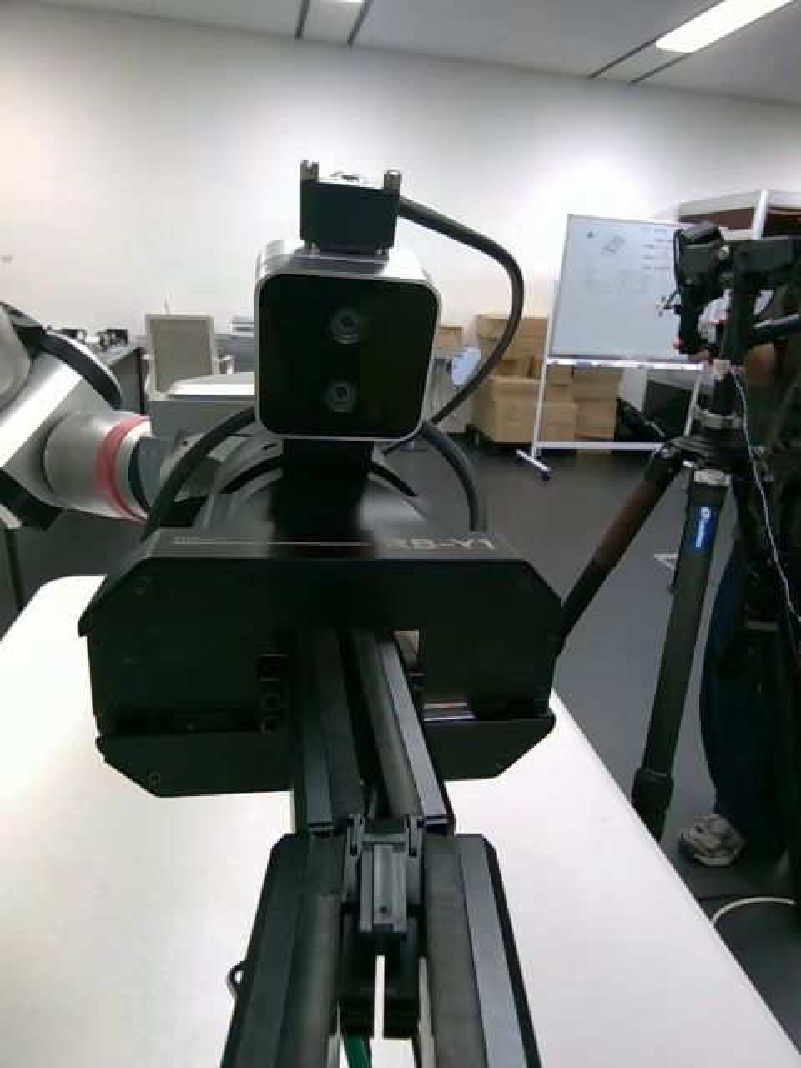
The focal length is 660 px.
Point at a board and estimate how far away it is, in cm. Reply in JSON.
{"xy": [609, 287], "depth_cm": 428.4}
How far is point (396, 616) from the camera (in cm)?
15.6
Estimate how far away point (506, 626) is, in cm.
16.2
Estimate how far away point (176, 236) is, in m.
4.45
